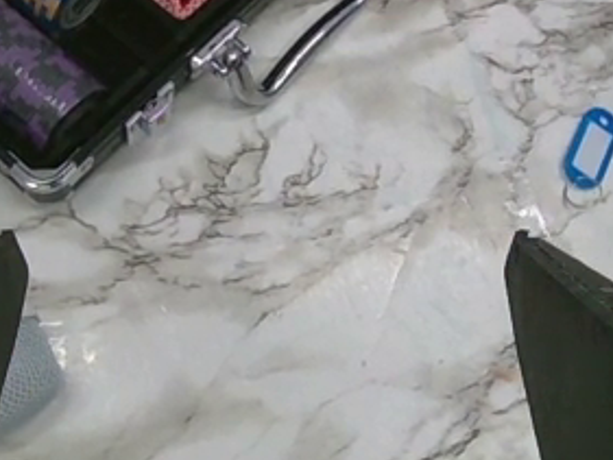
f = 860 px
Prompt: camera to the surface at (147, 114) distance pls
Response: 359 millimetres

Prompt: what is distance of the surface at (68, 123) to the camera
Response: 348 millimetres

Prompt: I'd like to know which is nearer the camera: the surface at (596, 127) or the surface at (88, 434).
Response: the surface at (88, 434)

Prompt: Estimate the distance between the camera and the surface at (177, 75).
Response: 367 millimetres

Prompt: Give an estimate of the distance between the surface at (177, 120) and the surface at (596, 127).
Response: 216 millimetres

